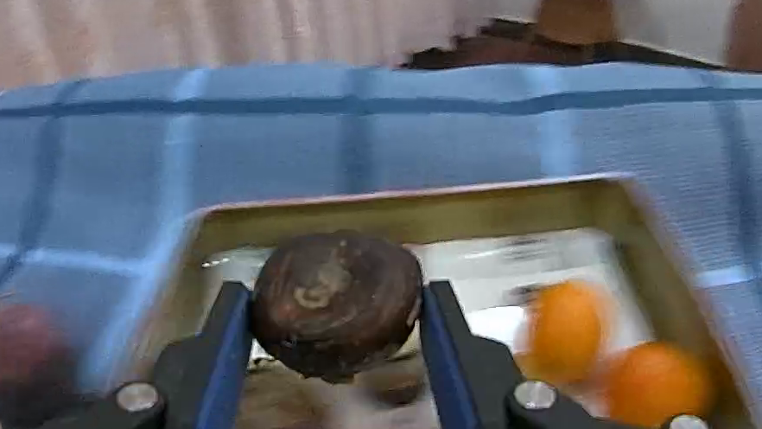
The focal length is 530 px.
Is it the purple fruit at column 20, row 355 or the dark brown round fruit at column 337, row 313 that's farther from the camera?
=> purple fruit
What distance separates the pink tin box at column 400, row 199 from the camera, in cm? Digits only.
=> 22
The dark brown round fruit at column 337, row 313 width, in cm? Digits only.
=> 4
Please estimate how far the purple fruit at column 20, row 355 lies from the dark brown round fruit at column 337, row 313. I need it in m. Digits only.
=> 0.14
